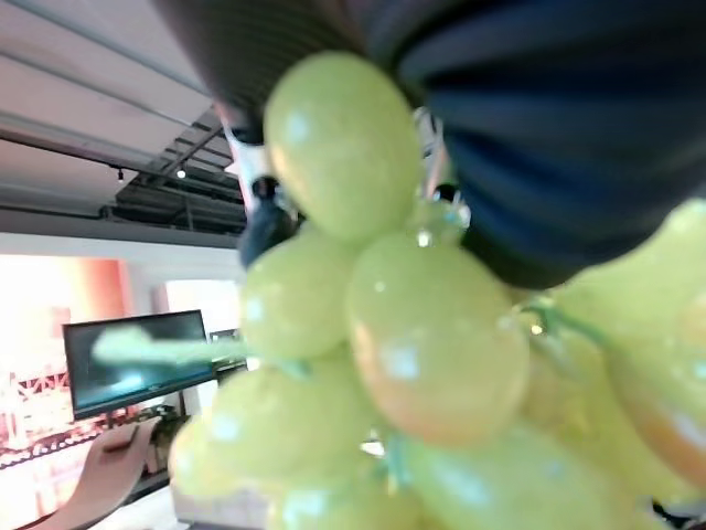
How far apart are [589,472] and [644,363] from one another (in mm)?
24

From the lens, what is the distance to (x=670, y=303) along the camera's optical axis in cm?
6.7

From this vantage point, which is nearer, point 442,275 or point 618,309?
point 442,275

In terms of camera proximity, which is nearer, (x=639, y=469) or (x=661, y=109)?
(x=661, y=109)

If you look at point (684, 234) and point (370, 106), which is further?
point (684, 234)

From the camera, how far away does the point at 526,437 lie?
0.055 meters

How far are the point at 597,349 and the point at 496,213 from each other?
38 mm

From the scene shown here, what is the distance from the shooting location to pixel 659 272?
2.74 inches

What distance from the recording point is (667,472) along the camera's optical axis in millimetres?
61

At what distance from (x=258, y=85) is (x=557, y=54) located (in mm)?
47

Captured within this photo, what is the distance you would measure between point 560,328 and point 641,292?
0.017 metres

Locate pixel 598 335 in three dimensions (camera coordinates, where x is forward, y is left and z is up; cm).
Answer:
(6.9, -4.7, -1.0)

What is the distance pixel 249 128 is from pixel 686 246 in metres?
0.092

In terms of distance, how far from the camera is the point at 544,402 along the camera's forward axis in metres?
0.060

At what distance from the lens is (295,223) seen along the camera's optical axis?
7.6cm

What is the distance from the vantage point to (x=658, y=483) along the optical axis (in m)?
0.061

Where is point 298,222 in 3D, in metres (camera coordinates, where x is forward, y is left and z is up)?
(0.076, 0.015, 0.014)

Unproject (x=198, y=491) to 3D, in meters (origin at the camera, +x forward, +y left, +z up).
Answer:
(0.060, 0.030, -0.037)

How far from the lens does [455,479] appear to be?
53 mm

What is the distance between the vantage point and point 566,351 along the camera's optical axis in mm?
69
